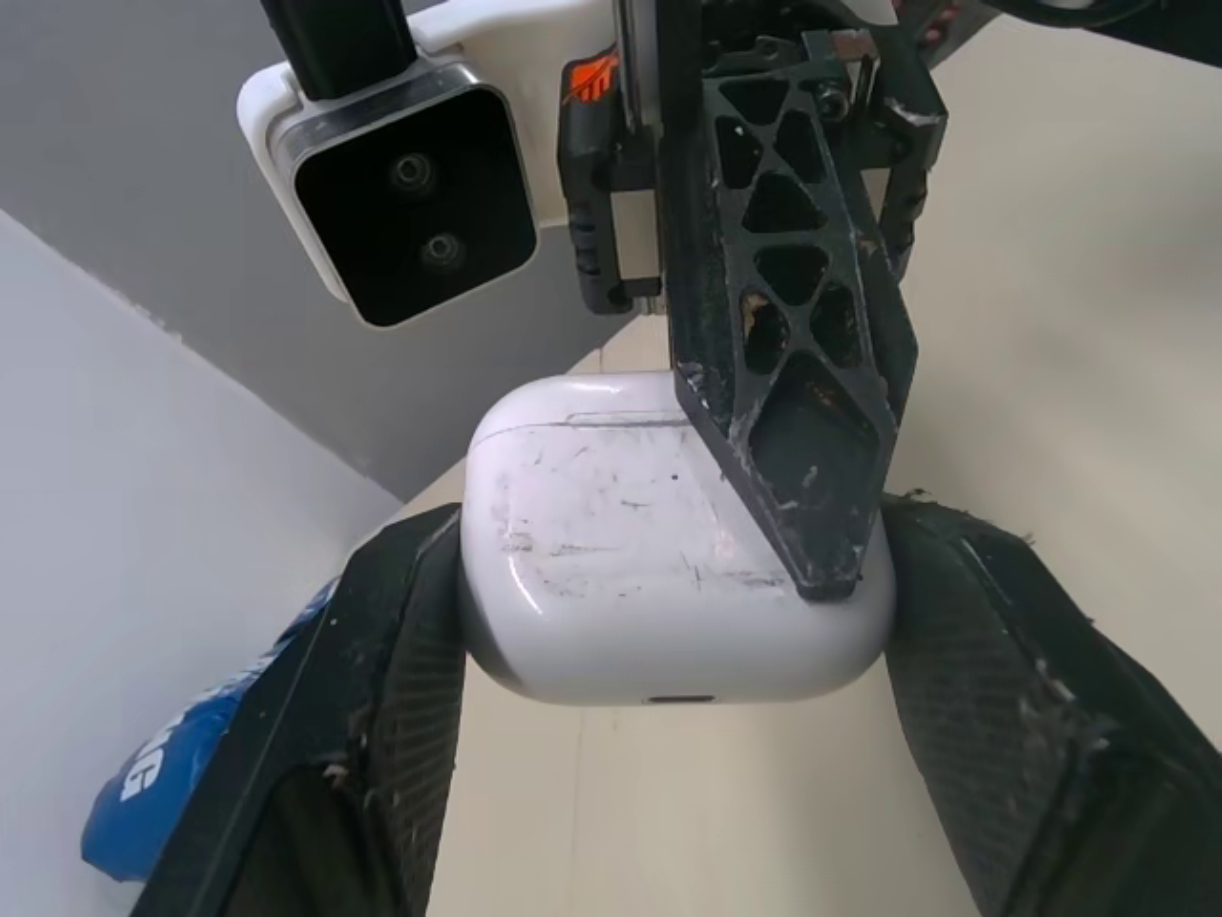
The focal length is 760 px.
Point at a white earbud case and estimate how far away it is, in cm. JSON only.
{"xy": [650, 556], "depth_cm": 8.3}
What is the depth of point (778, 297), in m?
0.087
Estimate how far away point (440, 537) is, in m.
0.088
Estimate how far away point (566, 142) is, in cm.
11.7
